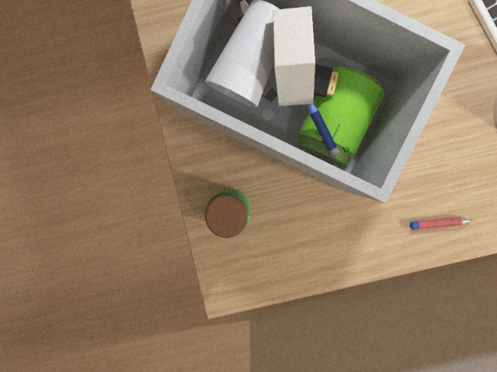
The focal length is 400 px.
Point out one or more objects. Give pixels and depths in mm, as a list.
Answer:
- marker [323, 130]: 523 mm
- plug [324, 80]: 533 mm

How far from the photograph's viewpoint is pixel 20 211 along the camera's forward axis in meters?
1.567

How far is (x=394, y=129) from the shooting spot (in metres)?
0.511

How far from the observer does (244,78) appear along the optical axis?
47.8 cm

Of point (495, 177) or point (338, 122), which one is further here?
point (495, 177)

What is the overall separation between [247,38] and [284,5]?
4.11 inches

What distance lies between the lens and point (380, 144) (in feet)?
1.770

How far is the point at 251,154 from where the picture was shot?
626mm

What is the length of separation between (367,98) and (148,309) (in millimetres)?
1339

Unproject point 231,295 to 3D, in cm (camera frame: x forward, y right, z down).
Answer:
(63.8, -2.8, 17.6)

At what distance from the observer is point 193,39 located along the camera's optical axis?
479 millimetres

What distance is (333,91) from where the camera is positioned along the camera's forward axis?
53.5cm

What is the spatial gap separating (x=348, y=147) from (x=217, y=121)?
0.195 meters

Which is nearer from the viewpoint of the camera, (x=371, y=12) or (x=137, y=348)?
(x=371, y=12)

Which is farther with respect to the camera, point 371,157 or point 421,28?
point 371,157

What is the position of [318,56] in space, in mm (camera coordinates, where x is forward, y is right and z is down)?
(616, 109, -201)

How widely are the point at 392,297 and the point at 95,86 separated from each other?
1370 millimetres

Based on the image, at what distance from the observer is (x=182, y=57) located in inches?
18.53
